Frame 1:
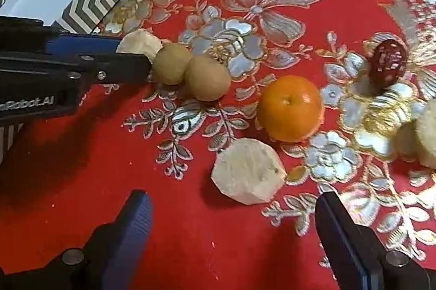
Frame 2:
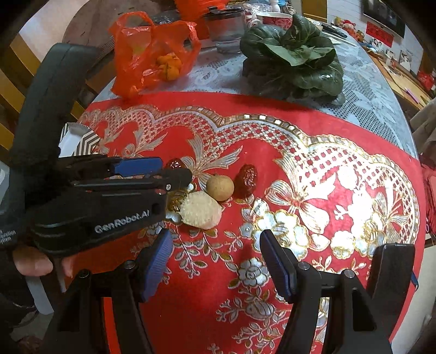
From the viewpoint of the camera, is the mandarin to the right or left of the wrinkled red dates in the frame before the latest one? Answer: left
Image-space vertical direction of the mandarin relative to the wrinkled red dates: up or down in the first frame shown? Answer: down
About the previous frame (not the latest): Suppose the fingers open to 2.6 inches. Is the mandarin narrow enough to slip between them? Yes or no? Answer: yes
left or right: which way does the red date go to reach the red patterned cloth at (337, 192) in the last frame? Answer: right
